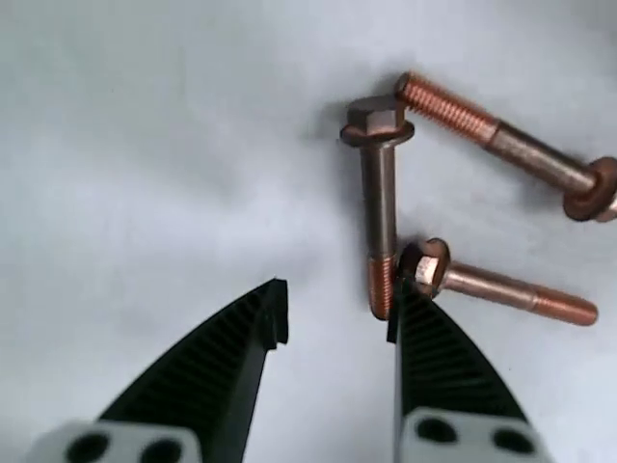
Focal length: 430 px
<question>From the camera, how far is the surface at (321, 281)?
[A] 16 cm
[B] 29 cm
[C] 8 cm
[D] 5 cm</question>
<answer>A</answer>
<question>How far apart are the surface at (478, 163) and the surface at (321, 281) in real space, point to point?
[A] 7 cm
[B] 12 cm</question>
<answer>A</answer>
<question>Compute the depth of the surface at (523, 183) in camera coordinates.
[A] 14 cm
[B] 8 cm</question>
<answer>A</answer>
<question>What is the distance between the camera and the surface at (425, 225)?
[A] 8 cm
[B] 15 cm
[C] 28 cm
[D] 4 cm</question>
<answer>B</answer>
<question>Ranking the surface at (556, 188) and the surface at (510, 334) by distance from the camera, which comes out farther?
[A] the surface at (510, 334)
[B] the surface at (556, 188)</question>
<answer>A</answer>
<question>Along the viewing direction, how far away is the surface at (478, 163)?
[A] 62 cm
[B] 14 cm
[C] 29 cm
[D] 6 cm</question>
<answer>B</answer>
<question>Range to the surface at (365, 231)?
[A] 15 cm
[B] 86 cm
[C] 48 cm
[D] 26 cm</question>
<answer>A</answer>
